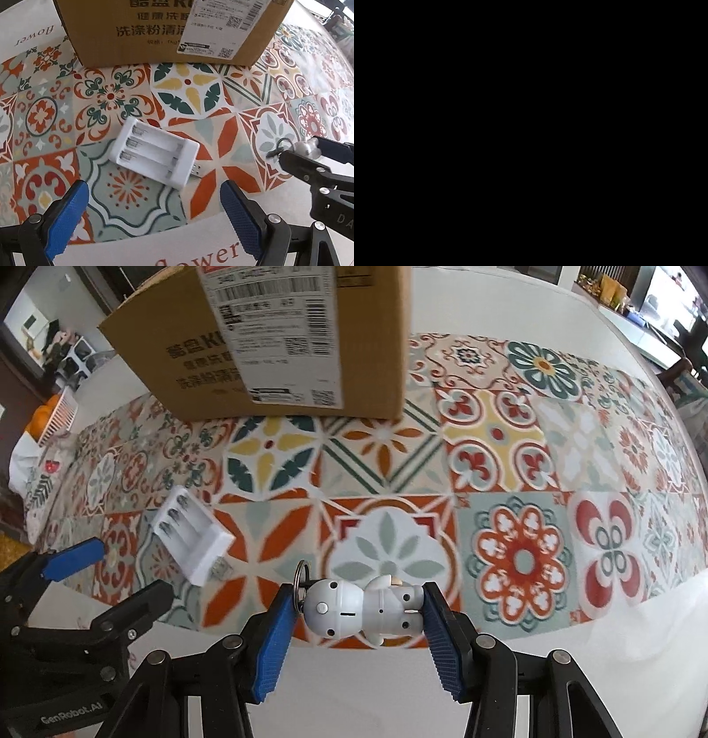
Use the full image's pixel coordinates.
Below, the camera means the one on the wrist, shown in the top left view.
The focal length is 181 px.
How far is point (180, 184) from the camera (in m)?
0.156
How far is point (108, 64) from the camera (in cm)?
20.6
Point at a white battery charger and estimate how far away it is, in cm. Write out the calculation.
Location: (153, 157)
Opposite edges: (117, 137), (193, 168)
Apparent size = √((193 - 117)² + (168 - 137)²) = 82 px
Actual size ≈ 7.6 cm
Depth = focal length · actual size / apparent size = 181 · 7.6 / 82 = 16.8 cm
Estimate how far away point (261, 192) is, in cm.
16.8
